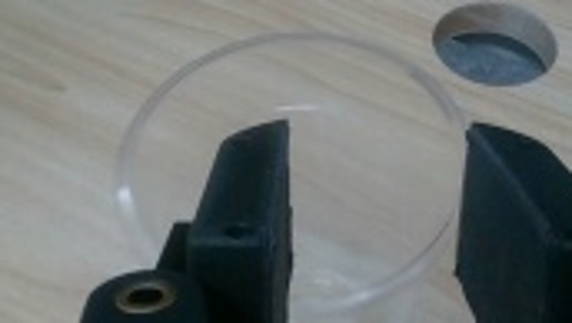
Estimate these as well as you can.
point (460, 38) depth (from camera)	12 inches
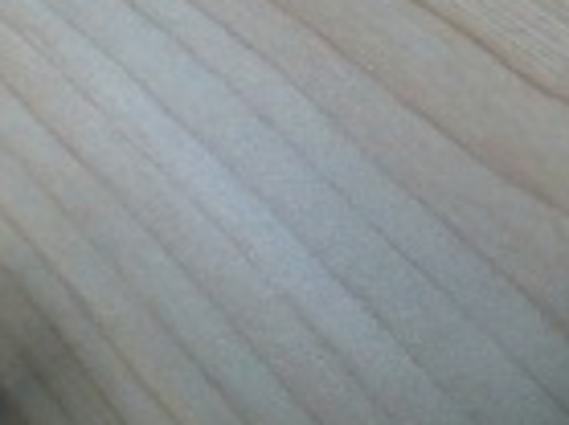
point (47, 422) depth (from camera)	4 inches
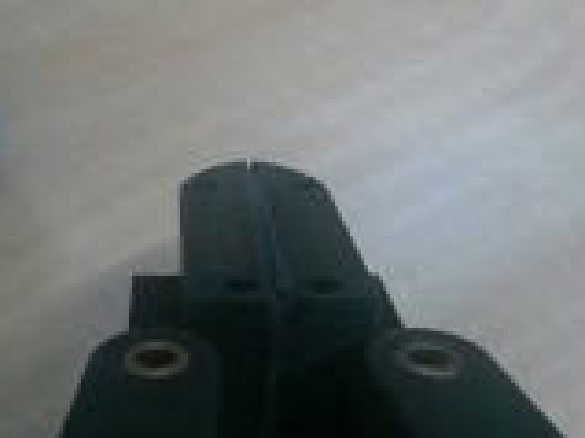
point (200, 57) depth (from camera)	6 inches
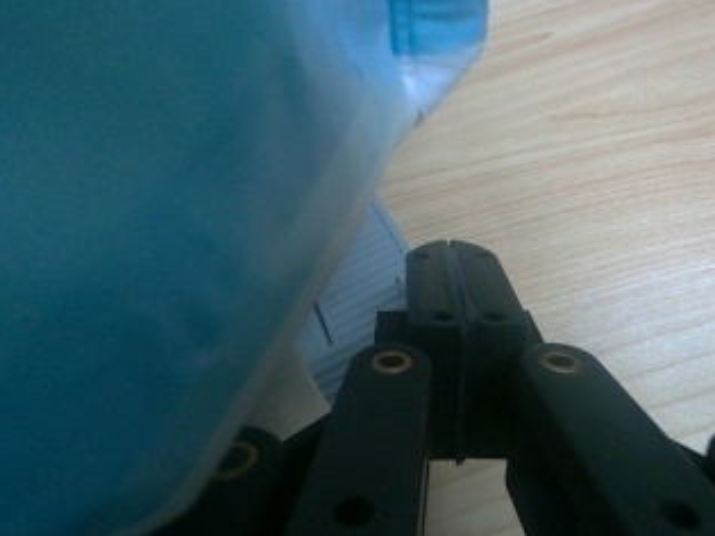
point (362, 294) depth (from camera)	5 inches
